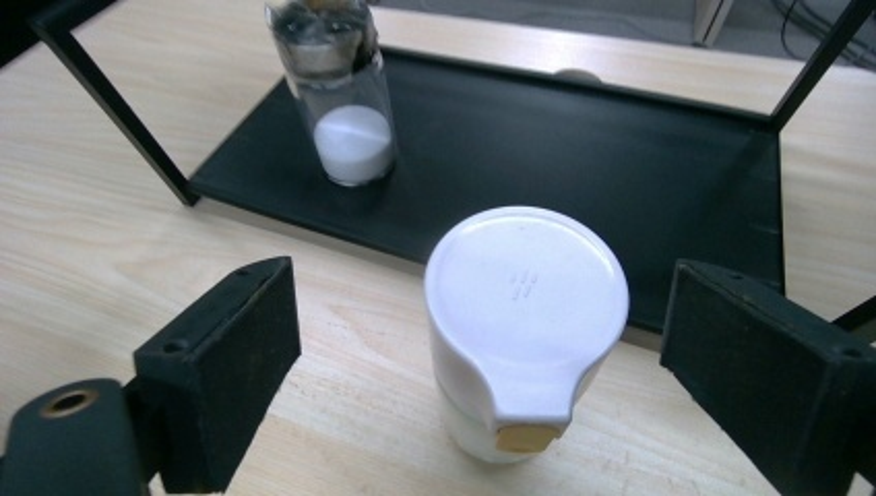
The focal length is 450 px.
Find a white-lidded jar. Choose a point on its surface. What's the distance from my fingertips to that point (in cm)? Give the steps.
Where the fingertips would meet: at (472, 283), depth ≈ 11.2 cm
White-lidded jar: at (527, 296), depth ≈ 12.9 cm
Forward = object depth - fingertip depth = 12.9 - 11.2 = 1.7 cm
Right of the fingertips ≈ 1.7 cm
Down from the fingertips ≈ 0.5 cm
Total distance = √(forward² + right² + down²) = √(1.7² + 1.7² + 0.5²) = 2.5 cm
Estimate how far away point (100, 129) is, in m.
0.388
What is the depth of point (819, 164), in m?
0.321
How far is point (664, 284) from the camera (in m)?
0.261
